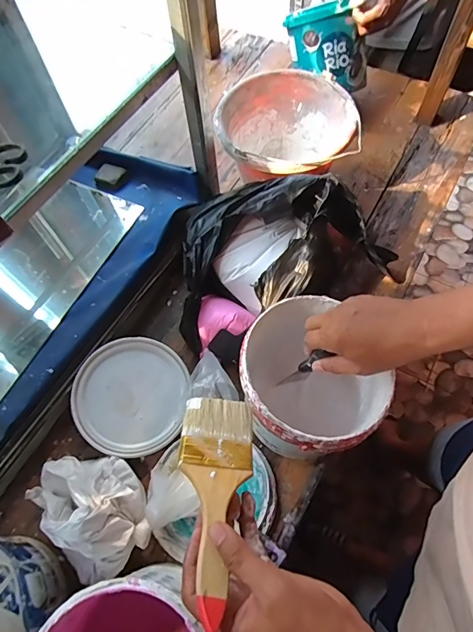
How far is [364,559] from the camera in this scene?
1.08 metres

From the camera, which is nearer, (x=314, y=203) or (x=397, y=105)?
(x=314, y=203)

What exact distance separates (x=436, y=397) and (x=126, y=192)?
1.17m

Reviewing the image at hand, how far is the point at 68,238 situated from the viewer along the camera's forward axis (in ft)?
3.99

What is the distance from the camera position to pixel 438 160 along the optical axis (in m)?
0.85

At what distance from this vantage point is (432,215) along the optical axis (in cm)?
78.5

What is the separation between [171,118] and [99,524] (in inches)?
33.66

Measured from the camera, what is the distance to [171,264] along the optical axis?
73.7cm

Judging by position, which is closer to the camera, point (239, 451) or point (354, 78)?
point (239, 451)

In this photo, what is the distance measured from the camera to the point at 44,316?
1.38 m

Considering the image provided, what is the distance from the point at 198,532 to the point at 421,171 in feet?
2.65

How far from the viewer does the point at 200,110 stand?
60.4cm

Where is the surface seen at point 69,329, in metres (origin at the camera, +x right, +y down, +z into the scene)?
(-0.272, 0.021, 0.659)

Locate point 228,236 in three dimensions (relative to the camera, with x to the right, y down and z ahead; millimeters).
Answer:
(-13, -132, 670)

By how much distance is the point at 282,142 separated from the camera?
2.826ft

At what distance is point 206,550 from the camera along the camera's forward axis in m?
0.32

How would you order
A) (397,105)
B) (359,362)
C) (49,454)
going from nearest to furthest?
1. (359,362)
2. (49,454)
3. (397,105)

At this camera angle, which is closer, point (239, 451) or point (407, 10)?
point (239, 451)

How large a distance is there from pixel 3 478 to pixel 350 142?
74.8 cm

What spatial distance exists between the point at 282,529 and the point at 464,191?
1.69m

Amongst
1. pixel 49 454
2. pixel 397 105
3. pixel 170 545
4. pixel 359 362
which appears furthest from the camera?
pixel 397 105

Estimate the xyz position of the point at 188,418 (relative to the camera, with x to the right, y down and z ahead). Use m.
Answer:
(-0.046, 0.098, 0.390)

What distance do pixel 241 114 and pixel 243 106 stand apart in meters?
0.01
